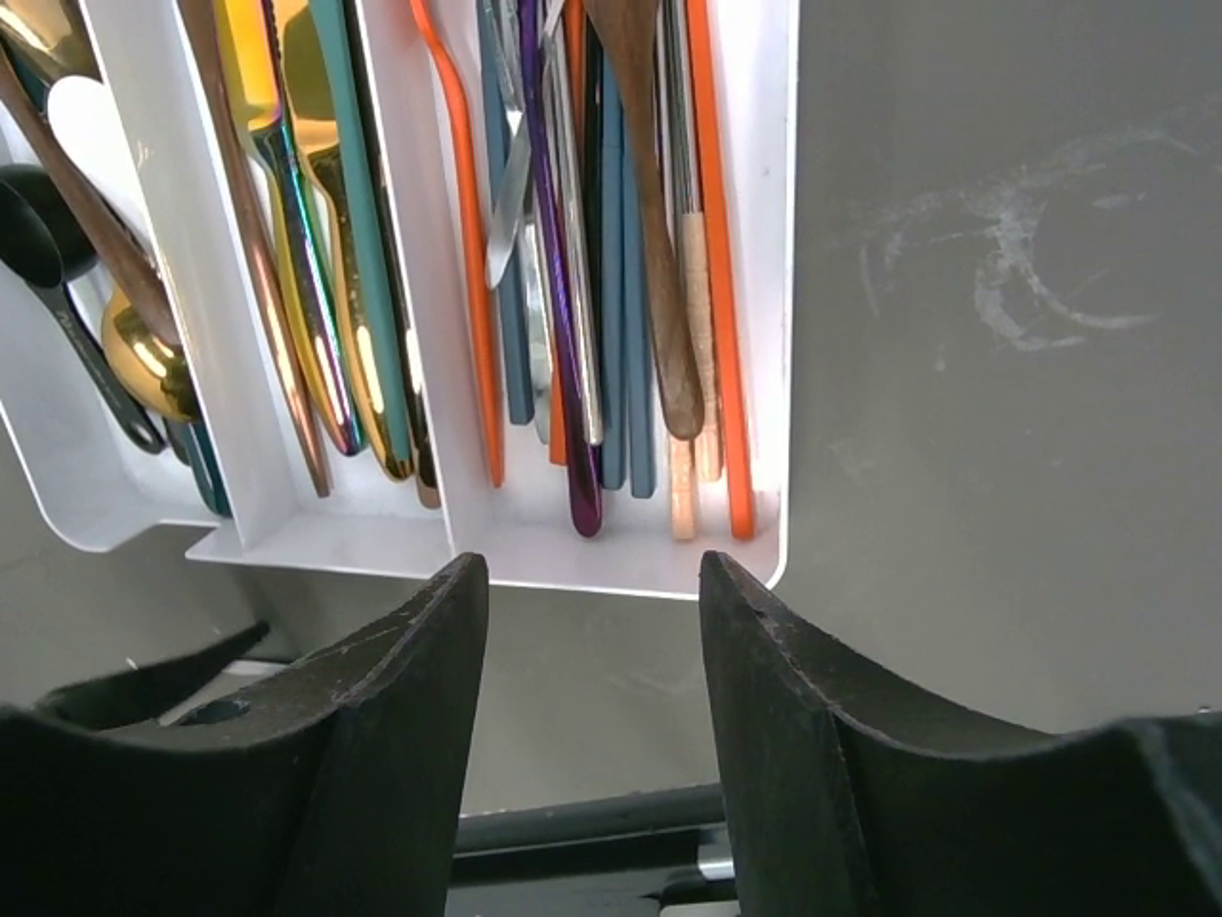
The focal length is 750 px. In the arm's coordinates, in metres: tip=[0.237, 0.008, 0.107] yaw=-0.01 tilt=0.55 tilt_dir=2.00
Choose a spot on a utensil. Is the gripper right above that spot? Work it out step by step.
Utensil: pixel (44, 243)
Where the gripper would land: (665, 435)
Error right in the picture ≈ -0.199 m
Error up in the picture ≈ 0.050 m
Picture right, in the arm's axes = (cos(yaw), sin(yaw)) = (cos(-0.01), sin(-0.01)) = (1.000, -0.010)
Picture up, in the arm's axes = (-sin(yaw), cos(yaw)) = (0.010, 1.000)
Move = error right × picture right + error up × picture up = -0.199 × (1.000, -0.010) + 0.050 × (0.010, 1.000) = (-0.199, 0.052) m
Goal = tip + move = (0.237, 0.008) + (-0.199, 0.052) = (0.038, 0.060) m
Distance to move = √((-0.199)² + 0.052²) = 0.206 m
Lined up (within 0.02 m)? 0.206 ≥ 0.02, so no
